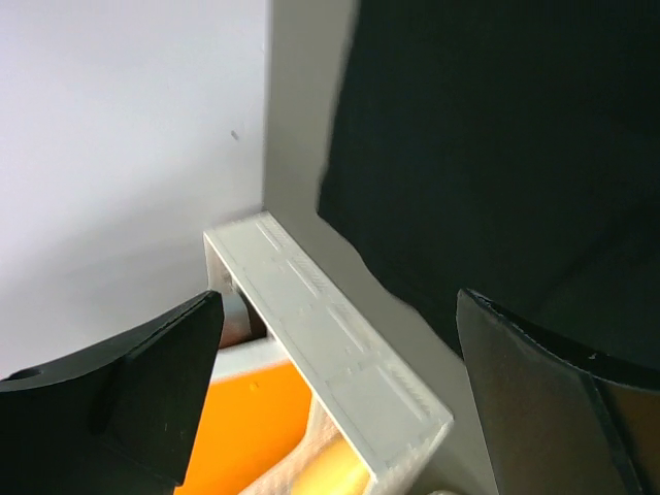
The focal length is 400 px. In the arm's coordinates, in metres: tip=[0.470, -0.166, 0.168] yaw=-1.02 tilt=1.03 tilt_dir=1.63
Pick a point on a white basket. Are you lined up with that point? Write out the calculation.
White basket: pixel (378, 404)
Where the gripper would land, going straight down: (552, 218)
Offset right in the image ≈ -0.085 m
Offset up in the image ≈ -0.188 m
Image right, in the arm's axes = (cos(yaw), sin(yaw)) = (cos(-1.02), sin(-1.02)) = (0.523, -0.852)
Image up, in the arm's axes = (-sin(yaw), cos(yaw)) = (0.852, 0.523)
Move = offset right * image right + offset up * image up = -0.085 * (0.523, -0.852) + (-0.188) * (0.852, 0.523) = (-0.205, -0.026) m
Goal = tip + move = (0.470, -0.166) + (-0.205, -0.026) = (0.265, -0.192) m
Distance to move = sqrt((-0.205)^2 + (-0.026)^2) = 0.207 m
Lined up (within 0.02 m)? 0.207 >= 0.02, so no
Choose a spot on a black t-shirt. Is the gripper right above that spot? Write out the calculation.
Black t-shirt: pixel (493, 162)
Where the gripper would land, going straight down: (552, 218)
Offset right in the image ≈ -0.040 m
Offset up in the image ≈ 0.023 m
Image right, in the arm's axes = (cos(yaw), sin(yaw)) = (cos(-1.02), sin(-1.02)) = (0.523, -0.852)
Image up, in the arm's axes = (-sin(yaw), cos(yaw)) = (0.852, 0.523)
Move = offset right * image right + offset up * image up = -0.040 * (0.523, -0.852) + 0.023 * (0.852, 0.523) = (-0.001, 0.046) m
Goal = tip + move = (0.470, -0.166) + (-0.001, 0.046) = (0.469, -0.120) m
Distance to move = sqrt((-0.001)^2 + 0.046^2) = 0.046 m
Lined up (within 0.02 m)? 0.046 >= 0.02, so no
